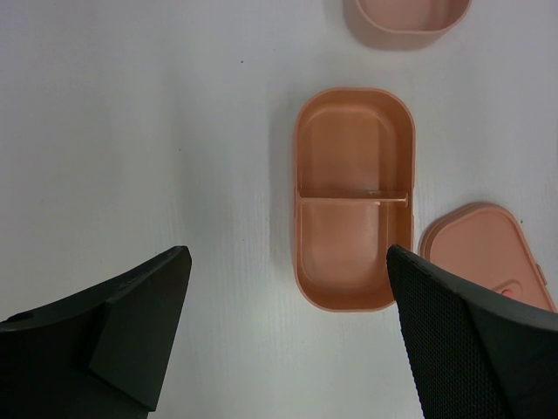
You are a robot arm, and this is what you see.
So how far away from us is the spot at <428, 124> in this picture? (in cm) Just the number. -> 32.6
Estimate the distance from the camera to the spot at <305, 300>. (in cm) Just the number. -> 33.2
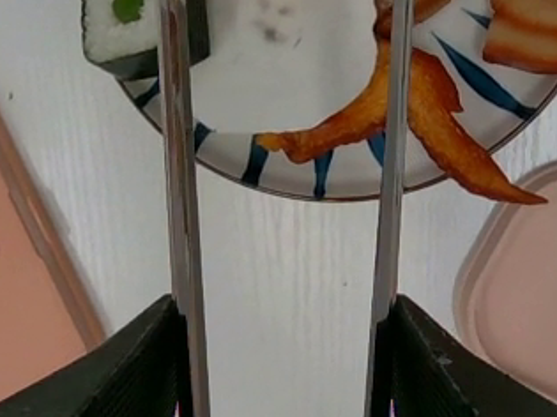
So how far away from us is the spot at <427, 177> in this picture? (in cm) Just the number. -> 26.4
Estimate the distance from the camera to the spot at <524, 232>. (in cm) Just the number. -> 27.4
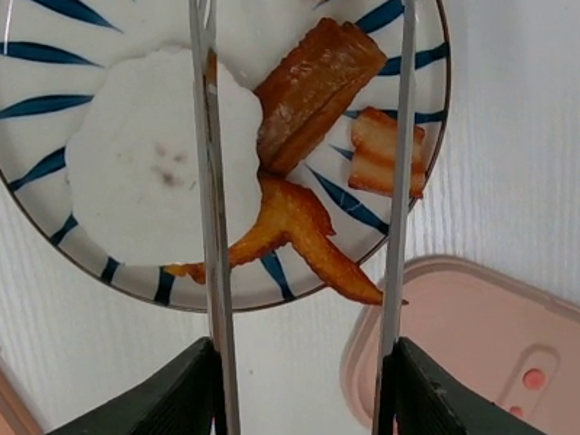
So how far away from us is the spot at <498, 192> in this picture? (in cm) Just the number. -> 27.1
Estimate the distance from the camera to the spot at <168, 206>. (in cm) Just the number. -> 24.5
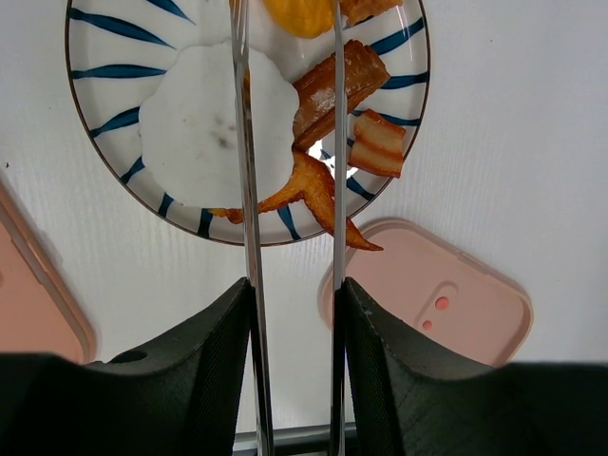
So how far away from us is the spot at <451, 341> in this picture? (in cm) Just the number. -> 31.1
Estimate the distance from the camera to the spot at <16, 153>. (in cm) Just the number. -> 21.2
